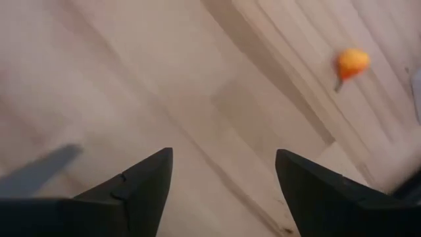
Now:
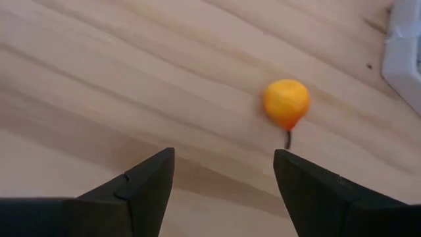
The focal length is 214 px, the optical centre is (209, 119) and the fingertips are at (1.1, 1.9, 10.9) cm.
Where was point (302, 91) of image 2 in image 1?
[364, 58]
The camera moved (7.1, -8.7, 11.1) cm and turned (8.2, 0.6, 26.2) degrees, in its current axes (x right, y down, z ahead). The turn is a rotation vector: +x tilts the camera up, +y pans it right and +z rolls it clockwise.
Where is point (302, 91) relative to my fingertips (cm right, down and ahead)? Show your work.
Same point in image 1: (364, 58)
Lens distortion: small
Without the rotation = (364, 58) rotated by (-8.2, -0.6, -26.2) degrees = (319, 32)
Parallax in y = 32 - 91 = -59 px
Pixels from centre = 32 - 119 = -87 px
Depth = (focal length × move down - pixels from centre × move ahead) / parallax = (214 × (-8.7) - (-87) × 11.1) / (-59) = (-1861.8 - (-965.7)) / (-59) = -896.1 / (-59) = 15.2 cm
Right of the camera = (x - centre x) × depth / focal length = (302 - 209) × 15.2 / 214 = 6.6 cm
Down from the camera = (y - centre y) × depth / focal length = (91 - 119) × 15.2 / 214 = -2.0 cm
From the fingertips = (right, down, depth) - fingertips = (6.6, -2.0, 15.2) - (1.1, 1.9, 10.9) = (5.5, -3.9, 4.3) cm
Would closing now pinch that exact spot? no
